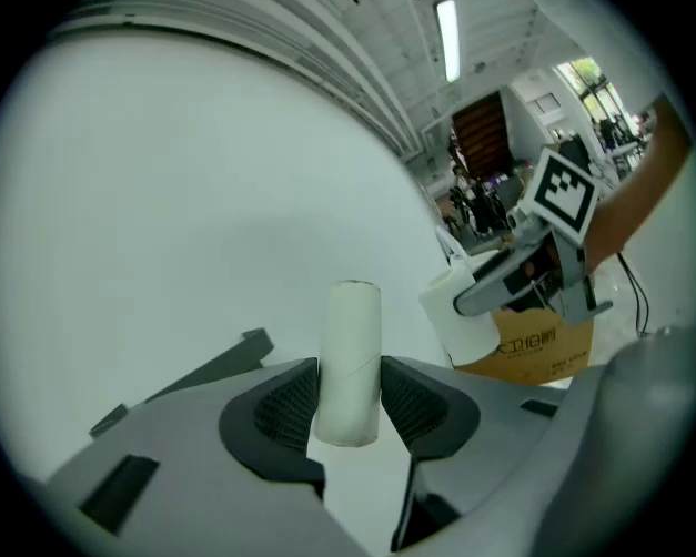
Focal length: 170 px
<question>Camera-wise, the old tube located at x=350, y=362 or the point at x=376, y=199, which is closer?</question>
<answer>The old tube located at x=350, y=362, it seems.</answer>
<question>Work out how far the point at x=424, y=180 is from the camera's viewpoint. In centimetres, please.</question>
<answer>497.2 centimetres or so.</answer>
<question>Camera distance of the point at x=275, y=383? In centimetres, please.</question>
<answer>Approximately 7.4 centimetres.</answer>
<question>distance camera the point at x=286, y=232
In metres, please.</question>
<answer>Approximately 0.295 metres.</answer>
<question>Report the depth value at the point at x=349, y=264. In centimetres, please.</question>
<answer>I'd estimate 40.9 centimetres.</answer>
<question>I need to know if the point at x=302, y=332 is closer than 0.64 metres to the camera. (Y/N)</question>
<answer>Y</answer>
